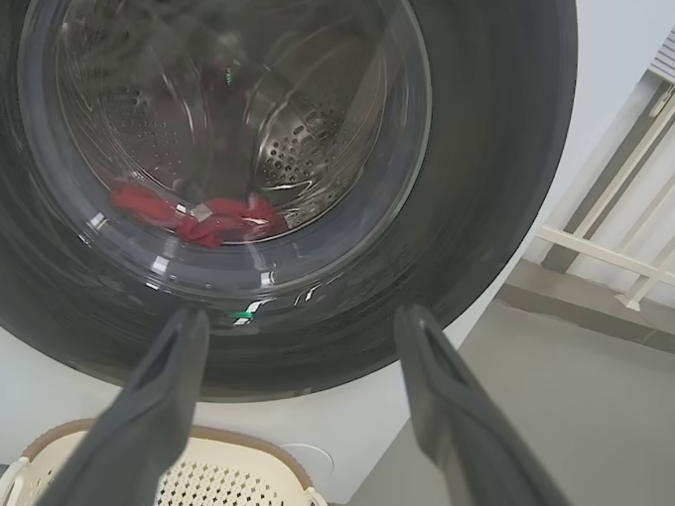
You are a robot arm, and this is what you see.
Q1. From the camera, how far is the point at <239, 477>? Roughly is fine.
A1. 54 cm

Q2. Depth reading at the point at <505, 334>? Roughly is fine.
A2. 130 cm

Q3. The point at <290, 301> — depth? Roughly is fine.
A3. 44 cm

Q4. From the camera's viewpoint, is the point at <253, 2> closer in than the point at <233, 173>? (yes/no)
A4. yes

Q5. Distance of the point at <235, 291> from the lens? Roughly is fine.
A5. 45 cm

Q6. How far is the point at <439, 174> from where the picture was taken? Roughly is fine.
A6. 38 cm

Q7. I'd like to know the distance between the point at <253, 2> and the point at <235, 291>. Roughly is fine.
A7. 25 cm

